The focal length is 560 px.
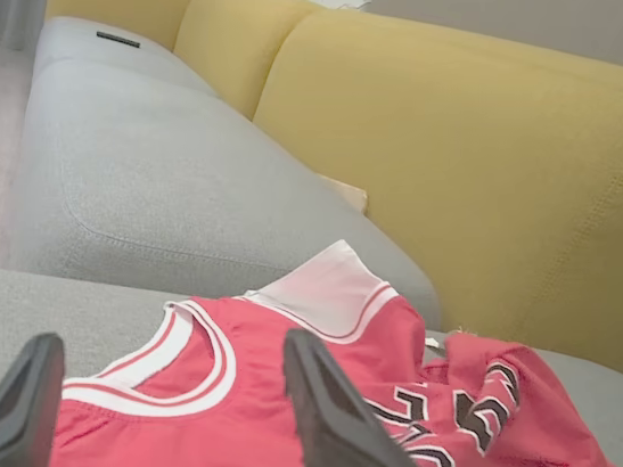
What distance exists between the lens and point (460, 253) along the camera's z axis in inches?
35.19

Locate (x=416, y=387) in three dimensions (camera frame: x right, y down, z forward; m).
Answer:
(0.060, 0.090, 0.340)

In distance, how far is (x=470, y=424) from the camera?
30.9 cm

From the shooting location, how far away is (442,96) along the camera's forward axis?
1.026m

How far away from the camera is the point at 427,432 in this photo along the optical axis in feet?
0.996

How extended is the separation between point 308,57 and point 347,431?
1.493m

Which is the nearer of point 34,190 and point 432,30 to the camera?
point 34,190

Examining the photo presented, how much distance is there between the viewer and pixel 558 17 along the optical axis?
129.4cm

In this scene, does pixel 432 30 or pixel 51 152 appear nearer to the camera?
pixel 51 152

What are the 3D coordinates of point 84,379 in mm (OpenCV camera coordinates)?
(-115, 75, 265)

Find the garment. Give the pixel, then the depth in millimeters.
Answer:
[215, 435], 271 millimeters

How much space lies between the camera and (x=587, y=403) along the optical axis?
546 millimetres

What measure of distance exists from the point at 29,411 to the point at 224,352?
283mm

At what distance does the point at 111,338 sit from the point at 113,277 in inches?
10.30

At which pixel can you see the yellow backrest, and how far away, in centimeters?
(511, 163), 86.4 centimeters

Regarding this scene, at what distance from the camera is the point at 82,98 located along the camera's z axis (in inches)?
39.76

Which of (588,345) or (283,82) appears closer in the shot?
(588,345)

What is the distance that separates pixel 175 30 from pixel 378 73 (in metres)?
1.780

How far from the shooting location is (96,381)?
268 millimetres
